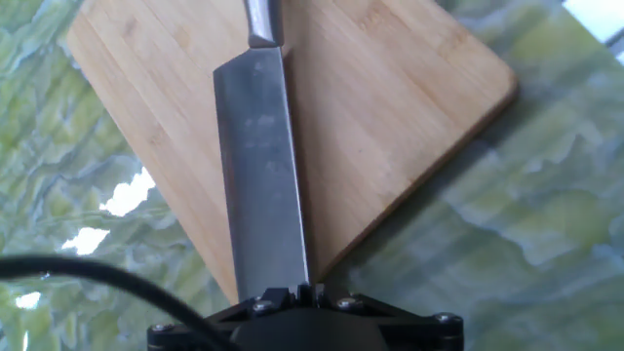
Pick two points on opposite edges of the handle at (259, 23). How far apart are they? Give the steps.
Real size ~ 1.9 cm
Edge pixels: (248, 24), (280, 22)
Apparent size = sqrt((280 - 248)**2 + (24 - 22)**2) = 32 px
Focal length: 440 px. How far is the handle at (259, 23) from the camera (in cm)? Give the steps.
Distance from the camera = focal length * real size / apparent size = 440 * 1.9 / 32 = 26.1 cm
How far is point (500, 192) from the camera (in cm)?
24.9
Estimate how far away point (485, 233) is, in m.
0.252
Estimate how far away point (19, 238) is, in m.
0.489
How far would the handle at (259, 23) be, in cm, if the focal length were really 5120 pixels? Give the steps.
Distance from the camera = focal length * real size / apparent size = 5120 * 1.9 / 32 = 304.0 cm
